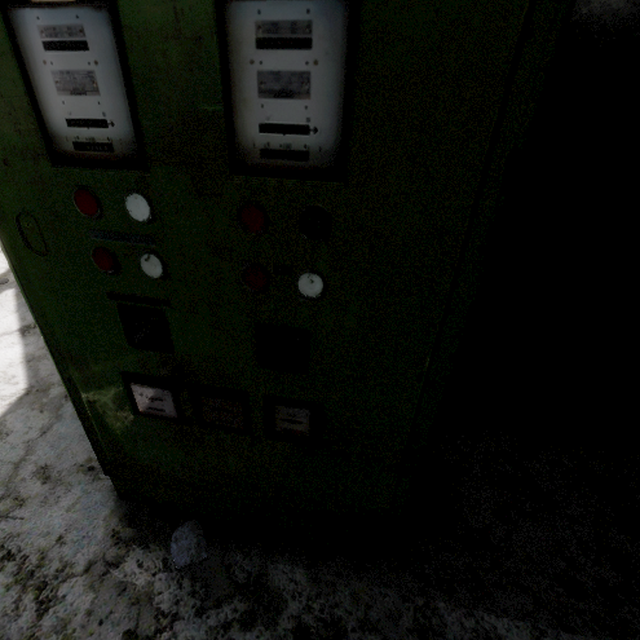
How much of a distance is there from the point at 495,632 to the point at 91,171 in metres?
2.08

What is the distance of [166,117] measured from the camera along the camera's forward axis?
0.88 m

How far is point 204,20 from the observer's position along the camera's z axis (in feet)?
2.56

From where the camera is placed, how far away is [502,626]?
5.27 ft

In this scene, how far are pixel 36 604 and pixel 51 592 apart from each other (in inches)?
2.3

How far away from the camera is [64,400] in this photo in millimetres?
2428

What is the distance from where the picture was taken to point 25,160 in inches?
38.9

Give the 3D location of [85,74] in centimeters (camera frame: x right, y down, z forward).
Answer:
(-49, -51, 86)

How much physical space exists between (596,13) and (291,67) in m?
0.95

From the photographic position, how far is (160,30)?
800 mm

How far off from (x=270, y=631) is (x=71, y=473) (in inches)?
50.3

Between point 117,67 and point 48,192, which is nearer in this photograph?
point 117,67

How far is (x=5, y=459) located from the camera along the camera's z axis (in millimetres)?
2053

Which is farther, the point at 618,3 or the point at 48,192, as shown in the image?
the point at 618,3

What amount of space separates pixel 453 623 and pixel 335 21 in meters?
1.97

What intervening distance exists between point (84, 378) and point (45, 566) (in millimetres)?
949

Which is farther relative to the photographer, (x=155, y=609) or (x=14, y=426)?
(x=14, y=426)

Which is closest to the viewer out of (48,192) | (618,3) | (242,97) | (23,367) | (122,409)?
(242,97)

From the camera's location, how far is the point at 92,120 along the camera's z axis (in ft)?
2.99

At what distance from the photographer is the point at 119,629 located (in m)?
1.48

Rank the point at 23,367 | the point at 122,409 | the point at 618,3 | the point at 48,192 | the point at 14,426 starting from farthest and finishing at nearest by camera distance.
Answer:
the point at 23,367
the point at 14,426
the point at 122,409
the point at 618,3
the point at 48,192

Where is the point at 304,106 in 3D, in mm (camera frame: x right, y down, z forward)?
(-36, -413, 836)

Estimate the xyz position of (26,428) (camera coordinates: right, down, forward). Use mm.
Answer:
(-1707, 633, 2230)
